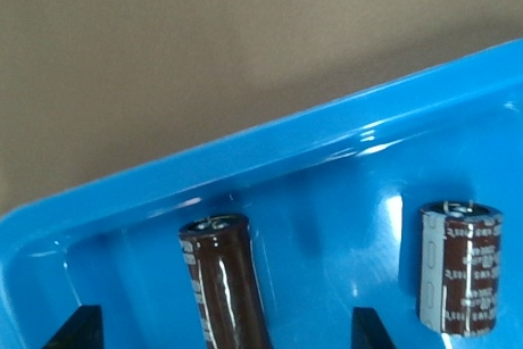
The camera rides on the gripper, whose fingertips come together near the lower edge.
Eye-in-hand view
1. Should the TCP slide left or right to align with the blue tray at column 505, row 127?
Right.
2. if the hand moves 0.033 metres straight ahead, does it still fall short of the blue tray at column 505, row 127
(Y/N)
N.
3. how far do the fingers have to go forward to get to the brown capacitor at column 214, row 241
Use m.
0.005 metres.
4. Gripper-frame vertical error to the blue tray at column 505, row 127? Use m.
0.076 metres up.
